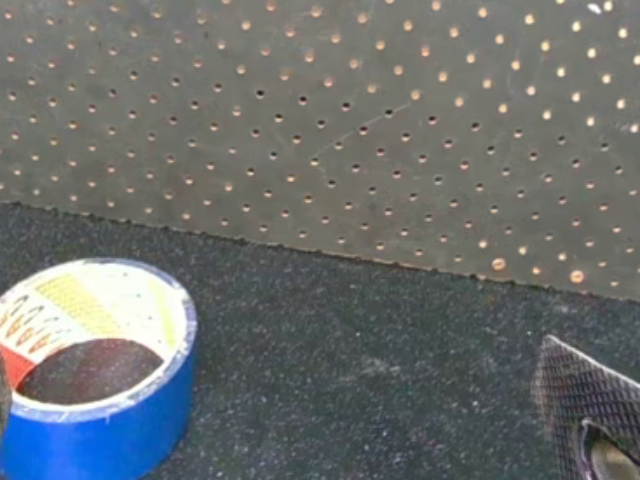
- sideways move to the pegboard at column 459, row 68: 0.10 metres right
- the pegboard camera range: 0.32 metres
- end effector lateral offset to the tape roll: 0.09 metres left
